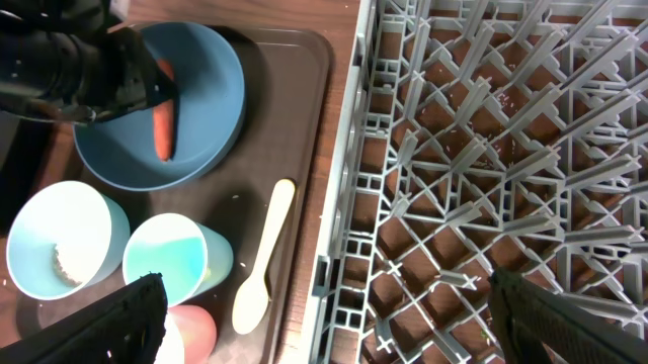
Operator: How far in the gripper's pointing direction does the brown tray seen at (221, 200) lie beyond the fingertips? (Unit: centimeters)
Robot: 25.2
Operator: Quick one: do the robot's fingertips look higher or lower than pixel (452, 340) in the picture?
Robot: higher
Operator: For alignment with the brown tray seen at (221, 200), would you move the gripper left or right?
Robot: left
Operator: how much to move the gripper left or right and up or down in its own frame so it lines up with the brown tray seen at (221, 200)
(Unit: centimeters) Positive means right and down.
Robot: (-11.3, 10.2)
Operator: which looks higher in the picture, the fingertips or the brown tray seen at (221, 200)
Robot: the brown tray seen at (221, 200)
